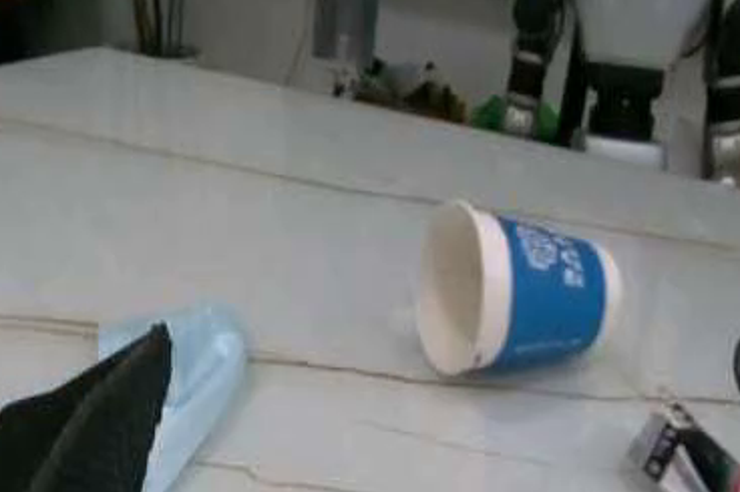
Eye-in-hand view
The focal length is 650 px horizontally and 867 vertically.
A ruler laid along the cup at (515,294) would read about 129 mm.
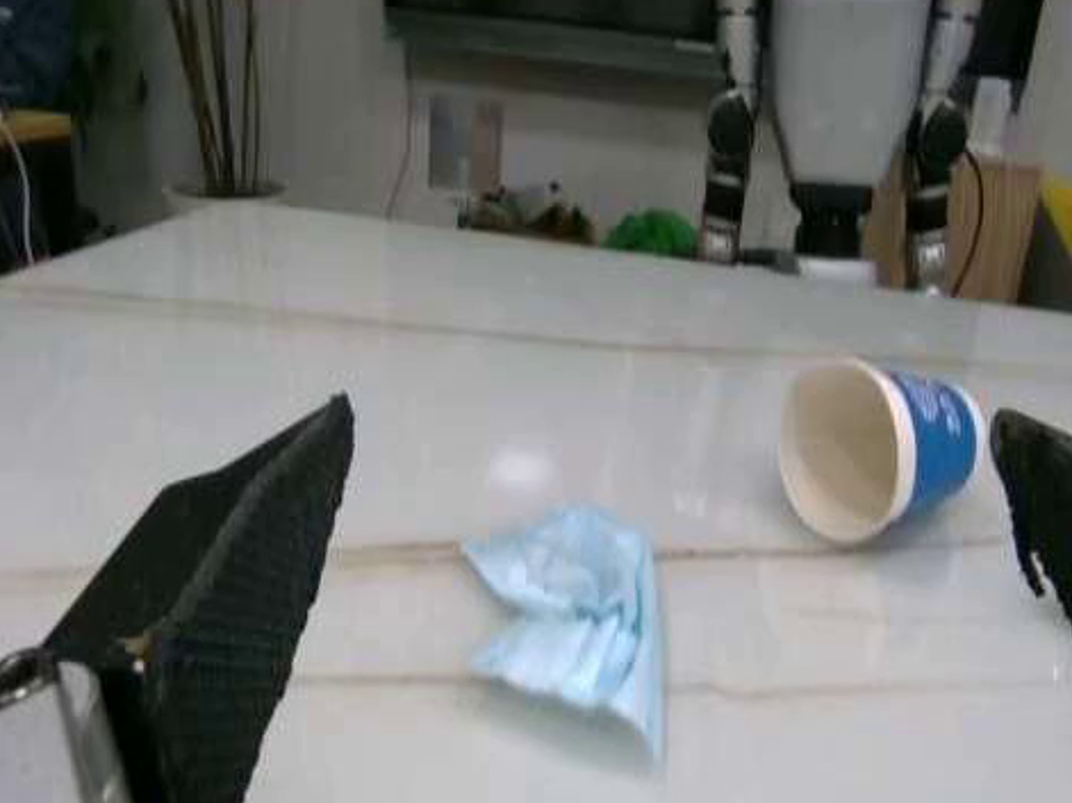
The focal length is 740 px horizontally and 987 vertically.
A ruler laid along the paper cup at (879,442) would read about 115 mm.
